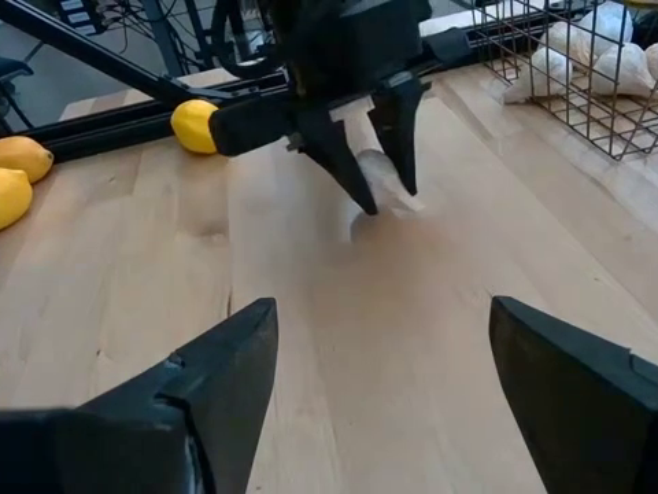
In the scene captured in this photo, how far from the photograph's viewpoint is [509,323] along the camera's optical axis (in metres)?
0.094

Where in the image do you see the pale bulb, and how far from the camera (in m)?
[383, 176], 0.332 m

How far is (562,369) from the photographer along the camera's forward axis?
0.246 feet

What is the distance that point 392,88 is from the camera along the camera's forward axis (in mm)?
292

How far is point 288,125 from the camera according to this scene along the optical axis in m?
0.279

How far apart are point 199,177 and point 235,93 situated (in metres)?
0.137

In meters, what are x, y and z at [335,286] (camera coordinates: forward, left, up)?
(0.300, -0.004, -0.026)

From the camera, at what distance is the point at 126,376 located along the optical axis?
10.72 inches

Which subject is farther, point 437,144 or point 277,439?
point 437,144

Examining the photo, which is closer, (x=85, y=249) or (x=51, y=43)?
(x=85, y=249)

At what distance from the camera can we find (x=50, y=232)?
405 mm

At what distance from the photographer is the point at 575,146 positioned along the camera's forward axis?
14.62 inches

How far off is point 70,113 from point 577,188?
0.628 meters

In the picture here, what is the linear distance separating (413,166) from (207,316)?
7.03 inches

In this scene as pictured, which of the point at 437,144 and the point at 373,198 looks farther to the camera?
the point at 437,144

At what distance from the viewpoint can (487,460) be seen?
0.662 feet

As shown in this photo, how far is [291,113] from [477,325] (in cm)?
16.9

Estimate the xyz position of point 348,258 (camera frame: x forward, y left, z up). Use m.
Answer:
(0.317, -0.014, -0.008)
